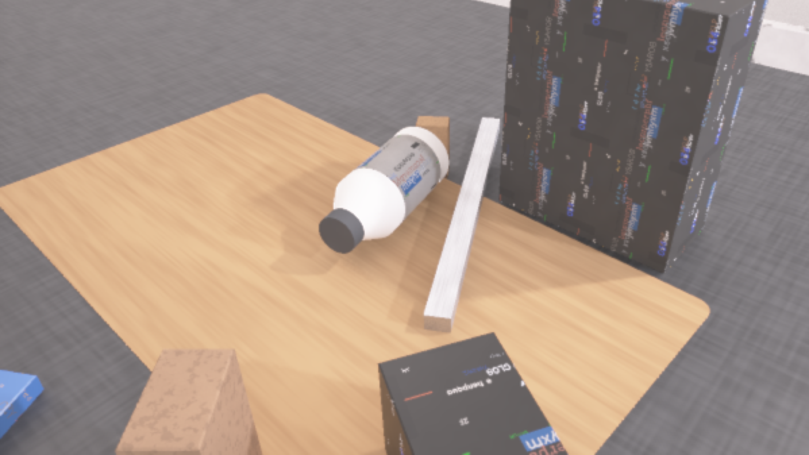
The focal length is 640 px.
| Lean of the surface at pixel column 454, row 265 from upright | 89° |
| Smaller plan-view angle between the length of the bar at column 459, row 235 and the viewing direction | 15° |
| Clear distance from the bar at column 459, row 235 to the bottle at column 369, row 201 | 1.5 centimeters |
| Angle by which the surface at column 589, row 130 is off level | 90° |
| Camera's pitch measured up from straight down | 54° |
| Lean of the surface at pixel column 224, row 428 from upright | 0° |
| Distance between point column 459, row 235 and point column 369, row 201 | 7.1 centimeters |
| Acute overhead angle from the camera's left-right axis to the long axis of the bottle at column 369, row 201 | 61° |
